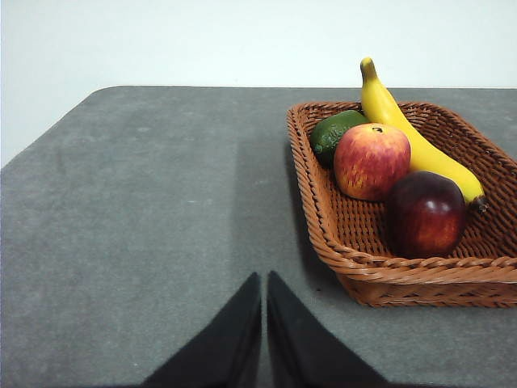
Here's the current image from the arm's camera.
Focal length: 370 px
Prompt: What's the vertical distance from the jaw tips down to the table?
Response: Around 5 in

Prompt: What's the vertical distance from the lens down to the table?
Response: Around 8 in

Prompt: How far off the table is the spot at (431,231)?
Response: Around 2 in

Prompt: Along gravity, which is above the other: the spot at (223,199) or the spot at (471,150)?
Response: The spot at (471,150)

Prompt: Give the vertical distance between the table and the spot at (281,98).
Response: Around 0 in

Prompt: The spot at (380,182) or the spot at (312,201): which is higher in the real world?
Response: The spot at (312,201)

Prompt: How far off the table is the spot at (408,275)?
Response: Around 2 in

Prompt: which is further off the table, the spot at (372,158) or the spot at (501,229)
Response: The spot at (372,158)

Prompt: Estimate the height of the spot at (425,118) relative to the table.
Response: Around 2 in

